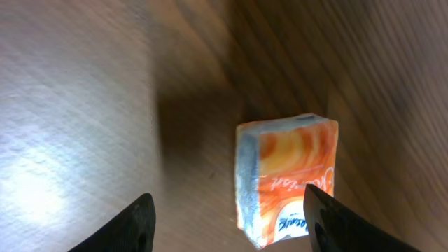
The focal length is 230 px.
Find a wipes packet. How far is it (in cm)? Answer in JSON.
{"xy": [287, 145], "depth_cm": 11.2}
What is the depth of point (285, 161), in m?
0.113
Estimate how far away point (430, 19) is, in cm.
16.8
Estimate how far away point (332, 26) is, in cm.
14.3
